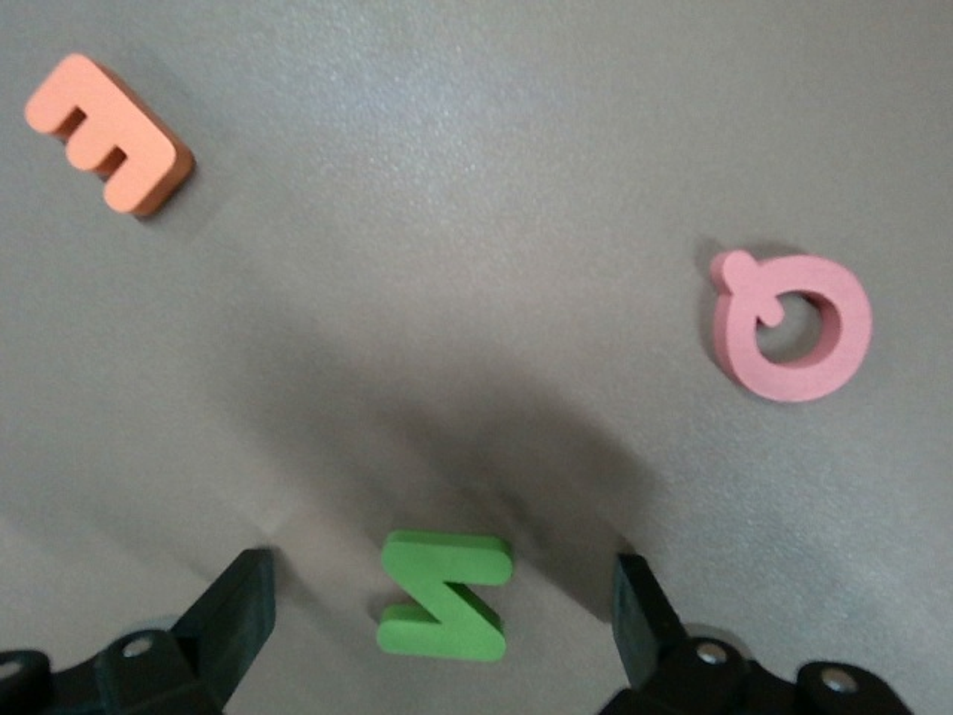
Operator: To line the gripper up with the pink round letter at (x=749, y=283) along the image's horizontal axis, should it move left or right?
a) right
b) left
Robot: a)
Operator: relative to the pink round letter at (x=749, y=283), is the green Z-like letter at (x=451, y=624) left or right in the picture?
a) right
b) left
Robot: b)
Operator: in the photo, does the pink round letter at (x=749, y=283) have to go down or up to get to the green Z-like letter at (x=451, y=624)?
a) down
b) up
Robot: a)
